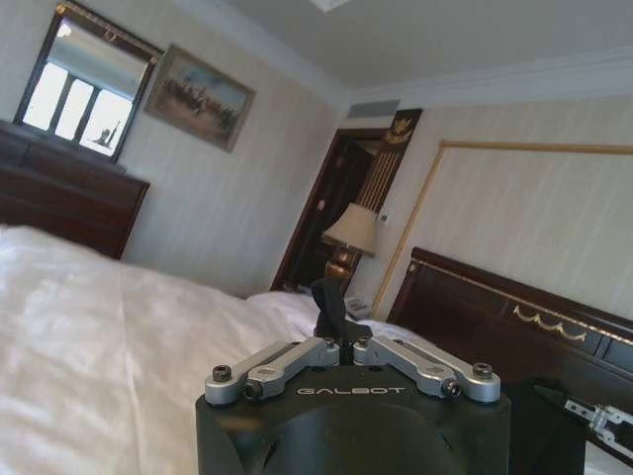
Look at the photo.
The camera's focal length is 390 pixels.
Q1. Pick the nearer of the surface at (x=105, y=451) and the surface at (x=15, y=192).
A1. The surface at (x=105, y=451).

Q2. Which is closer to the camera if you compare the surface at (x=520, y=322) and the surface at (x=209, y=148)?
A2. The surface at (x=520, y=322).

Q3. Camera distance of the surface at (x=502, y=312) in centimetres? Round it.
A3. 210cm.

Q4. From the camera, how far is the surface at (x=328, y=100) in centimetres? Round it.
A4. 397cm.

Q5. What's the depth to the surface at (x=349, y=143) in centimetres? Round it.
A5. 399cm.

Q6. How far does the surface at (x=520, y=322) sit from the surface at (x=349, y=143) in centimetres? Round it.
A6. 255cm.

Q7. The surface at (x=105, y=451) to the surface at (x=15, y=192), how far in centimetres? Round it.
A7. 259cm.

